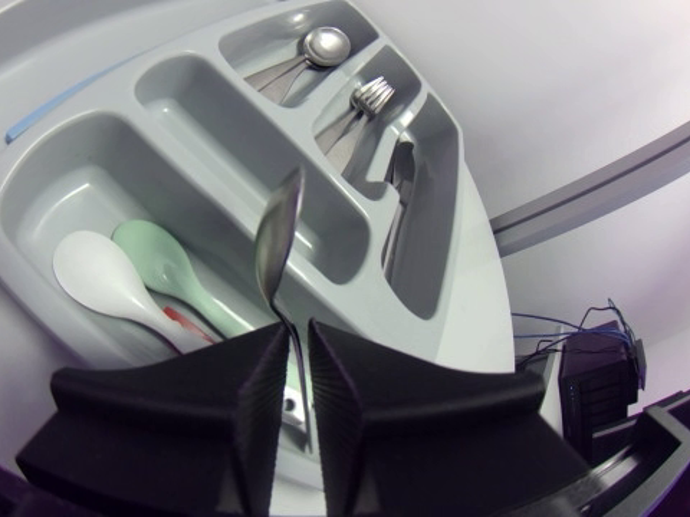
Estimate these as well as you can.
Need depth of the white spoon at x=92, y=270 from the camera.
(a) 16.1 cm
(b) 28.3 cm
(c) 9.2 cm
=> (c)
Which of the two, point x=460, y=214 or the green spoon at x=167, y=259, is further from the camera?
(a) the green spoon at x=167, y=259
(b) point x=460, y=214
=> (b)
